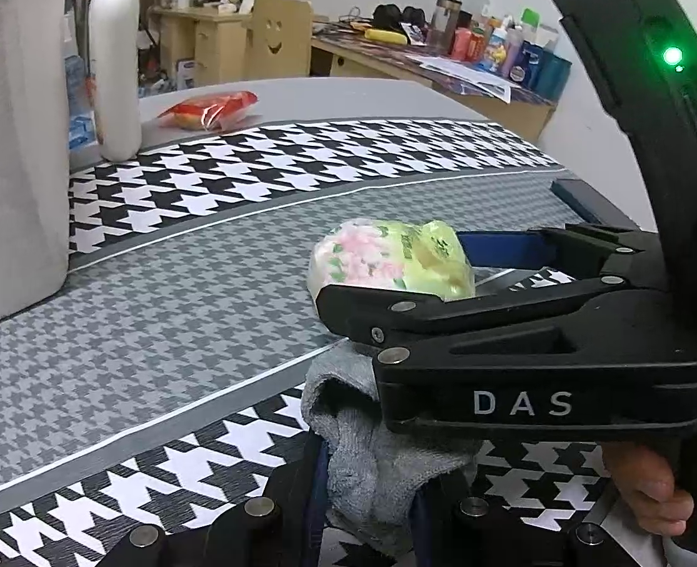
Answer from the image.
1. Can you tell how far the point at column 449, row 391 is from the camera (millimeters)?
76
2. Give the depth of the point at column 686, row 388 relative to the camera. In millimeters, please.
46
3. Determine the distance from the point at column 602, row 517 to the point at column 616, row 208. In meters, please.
0.332
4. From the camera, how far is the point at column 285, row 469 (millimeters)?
89
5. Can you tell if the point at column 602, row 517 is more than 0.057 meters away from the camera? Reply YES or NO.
YES
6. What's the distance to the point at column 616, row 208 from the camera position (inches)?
12.9
